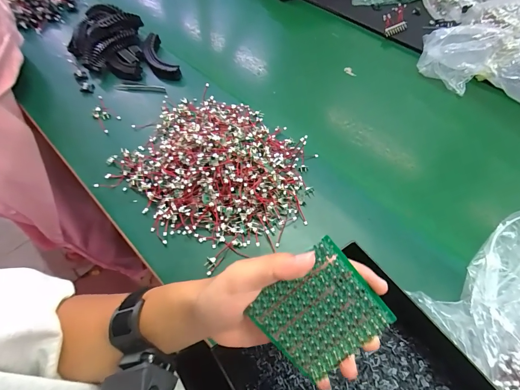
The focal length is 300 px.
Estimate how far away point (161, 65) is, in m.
0.604
